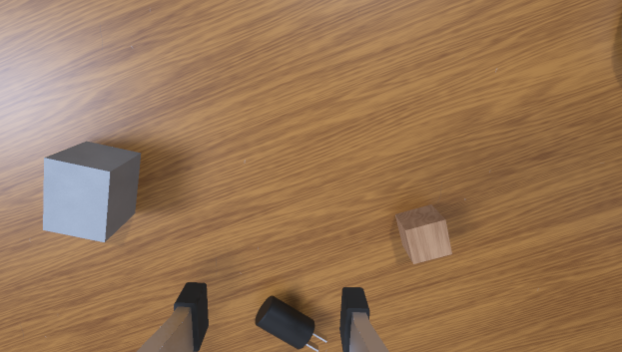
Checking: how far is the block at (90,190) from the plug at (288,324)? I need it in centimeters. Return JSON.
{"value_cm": 18.7}
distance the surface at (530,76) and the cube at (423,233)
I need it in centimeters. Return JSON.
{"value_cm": 13.9}
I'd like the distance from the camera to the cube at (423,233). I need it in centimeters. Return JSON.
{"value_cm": 28.1}
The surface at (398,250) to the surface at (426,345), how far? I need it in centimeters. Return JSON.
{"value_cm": 10.7}
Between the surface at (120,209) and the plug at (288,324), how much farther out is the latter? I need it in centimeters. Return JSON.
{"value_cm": 4.4}
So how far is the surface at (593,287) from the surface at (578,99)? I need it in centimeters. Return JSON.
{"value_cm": 17.3}
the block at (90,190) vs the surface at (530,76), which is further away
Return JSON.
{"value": "surface at (530,76)"}
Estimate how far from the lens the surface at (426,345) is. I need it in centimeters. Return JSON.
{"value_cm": 35.1}
